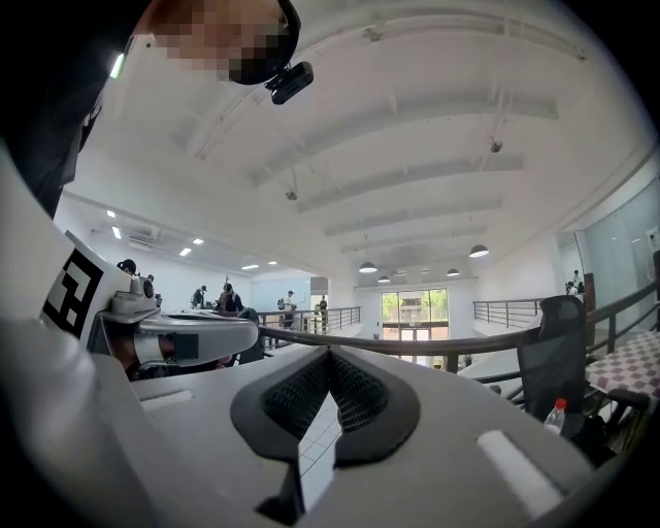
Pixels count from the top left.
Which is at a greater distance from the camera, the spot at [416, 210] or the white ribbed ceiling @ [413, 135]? The spot at [416, 210].
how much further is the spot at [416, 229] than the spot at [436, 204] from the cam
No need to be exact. 89 cm.
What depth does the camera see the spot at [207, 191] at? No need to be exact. 211 cm.
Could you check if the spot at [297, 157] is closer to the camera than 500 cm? Yes.
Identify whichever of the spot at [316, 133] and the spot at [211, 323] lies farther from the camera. The spot at [316, 133].
